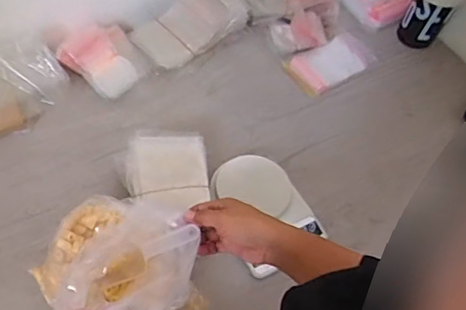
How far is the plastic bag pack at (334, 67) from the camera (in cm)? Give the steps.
Opposite edges: (293, 79), (366, 46)
Actual size ≈ 14.7 cm
Apparent size = sqrt((366 - 293)^2 + (79 - 46)^2) = 80 px
Focal length ≈ 510 px
Distance = focal length * actual size / apparent size = 510 * 14.7 / 80 = 93.7 cm
